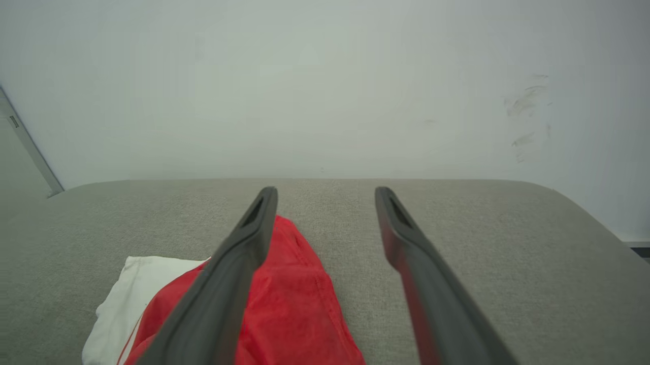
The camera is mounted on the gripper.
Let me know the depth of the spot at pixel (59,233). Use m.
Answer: 0.389 m.
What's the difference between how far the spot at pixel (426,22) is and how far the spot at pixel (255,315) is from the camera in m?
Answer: 0.308 m.
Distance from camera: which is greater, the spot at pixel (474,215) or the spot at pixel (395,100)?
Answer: The spot at pixel (395,100).
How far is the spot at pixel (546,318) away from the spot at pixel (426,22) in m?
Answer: 0.521 m.
